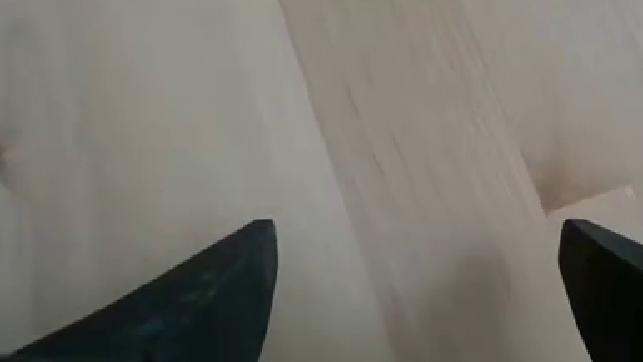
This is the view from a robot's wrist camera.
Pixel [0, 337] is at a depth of 10.7 centimeters.
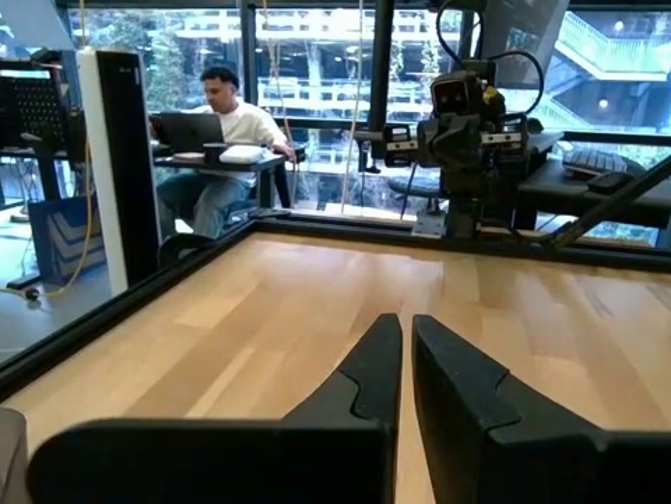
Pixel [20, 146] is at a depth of 223.7 centimeters.
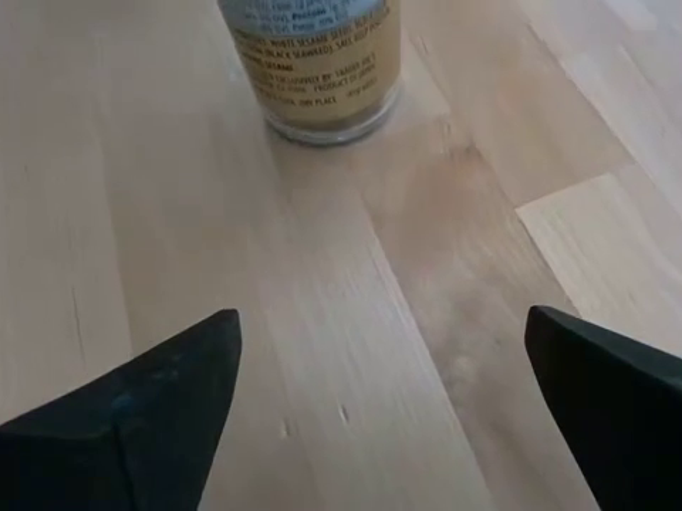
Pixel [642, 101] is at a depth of 17.6 centimeters.
